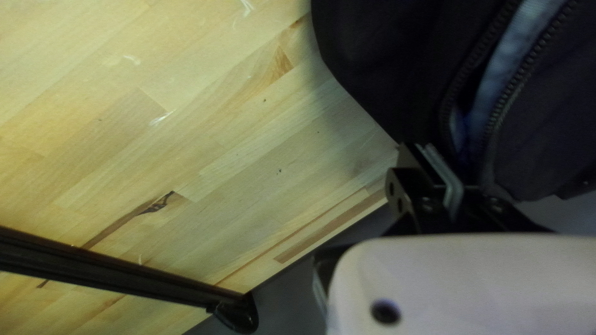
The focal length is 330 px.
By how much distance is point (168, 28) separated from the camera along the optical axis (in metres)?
0.18

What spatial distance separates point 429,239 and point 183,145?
0.632ft

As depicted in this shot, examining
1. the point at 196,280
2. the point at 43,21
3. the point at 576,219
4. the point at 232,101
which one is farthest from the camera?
the point at 576,219

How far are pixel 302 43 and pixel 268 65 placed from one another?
0.089 feet

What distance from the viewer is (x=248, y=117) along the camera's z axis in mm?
245

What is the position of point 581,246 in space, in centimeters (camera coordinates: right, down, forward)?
(7.4, 2.2, 8.3)

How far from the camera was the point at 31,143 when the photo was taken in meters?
0.19

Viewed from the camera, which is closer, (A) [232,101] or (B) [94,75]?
(B) [94,75]

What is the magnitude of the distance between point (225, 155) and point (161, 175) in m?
0.05

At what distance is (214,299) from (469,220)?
1.169 feet

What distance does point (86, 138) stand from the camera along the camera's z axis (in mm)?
205

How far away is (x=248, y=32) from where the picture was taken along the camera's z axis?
199mm

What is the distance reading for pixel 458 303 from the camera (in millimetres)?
68

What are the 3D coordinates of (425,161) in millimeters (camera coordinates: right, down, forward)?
(62, -1, 150)

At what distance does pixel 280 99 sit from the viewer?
245 millimetres

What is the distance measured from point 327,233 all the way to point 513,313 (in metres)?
0.38

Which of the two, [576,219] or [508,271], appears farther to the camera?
[576,219]

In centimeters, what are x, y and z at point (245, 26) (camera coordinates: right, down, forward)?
(-2.8, -8.2, 19.5)

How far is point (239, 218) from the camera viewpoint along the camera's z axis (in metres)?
0.33

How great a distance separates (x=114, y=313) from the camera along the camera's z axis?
36.4 cm

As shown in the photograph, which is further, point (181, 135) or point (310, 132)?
point (310, 132)

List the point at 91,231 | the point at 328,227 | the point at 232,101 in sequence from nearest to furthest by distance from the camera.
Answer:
1. the point at 232,101
2. the point at 91,231
3. the point at 328,227

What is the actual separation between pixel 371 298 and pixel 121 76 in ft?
0.59
